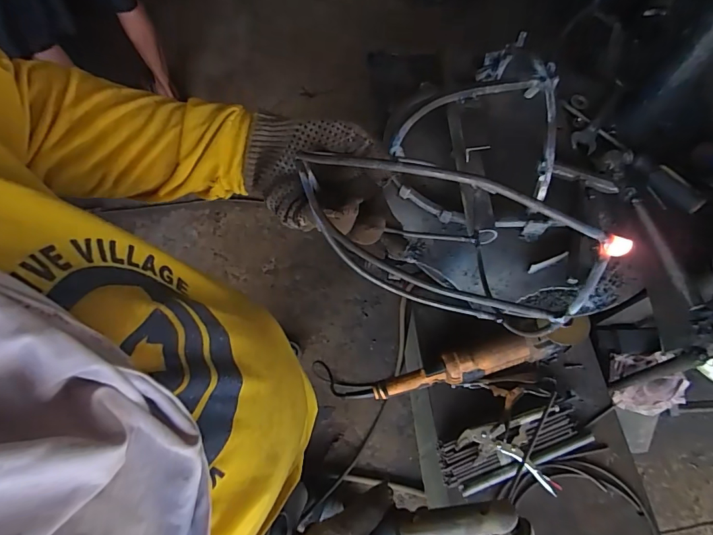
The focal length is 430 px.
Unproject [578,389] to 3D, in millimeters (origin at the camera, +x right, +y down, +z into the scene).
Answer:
(400, 219, 760)

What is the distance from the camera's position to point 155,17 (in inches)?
86.63

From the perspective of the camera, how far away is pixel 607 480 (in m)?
0.688

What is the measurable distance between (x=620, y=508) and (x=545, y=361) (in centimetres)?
25.3

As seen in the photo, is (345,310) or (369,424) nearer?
(369,424)

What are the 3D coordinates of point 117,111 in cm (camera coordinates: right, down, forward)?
(-18.7, -12.2, 35.2)

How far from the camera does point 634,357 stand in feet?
3.290

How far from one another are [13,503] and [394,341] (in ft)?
3.926

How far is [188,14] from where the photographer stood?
7.288 ft

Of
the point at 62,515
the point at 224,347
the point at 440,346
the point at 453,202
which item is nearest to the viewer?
the point at 62,515

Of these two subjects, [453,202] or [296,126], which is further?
[453,202]

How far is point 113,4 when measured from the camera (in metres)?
1.265

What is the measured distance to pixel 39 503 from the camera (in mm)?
176

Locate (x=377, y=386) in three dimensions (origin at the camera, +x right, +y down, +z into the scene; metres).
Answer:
(0.038, 0.206, 0.746)

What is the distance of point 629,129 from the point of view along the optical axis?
662 millimetres

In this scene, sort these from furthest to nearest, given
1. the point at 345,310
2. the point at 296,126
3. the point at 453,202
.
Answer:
1. the point at 345,310
2. the point at 453,202
3. the point at 296,126

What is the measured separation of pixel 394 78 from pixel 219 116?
33.8 centimetres

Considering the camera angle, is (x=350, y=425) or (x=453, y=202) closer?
(x=453, y=202)

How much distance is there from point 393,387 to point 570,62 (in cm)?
63.6

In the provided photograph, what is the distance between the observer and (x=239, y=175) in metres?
0.388

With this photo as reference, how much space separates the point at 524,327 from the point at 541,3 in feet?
6.027

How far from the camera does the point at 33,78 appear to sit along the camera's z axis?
335 mm

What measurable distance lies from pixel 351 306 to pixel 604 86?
0.921m
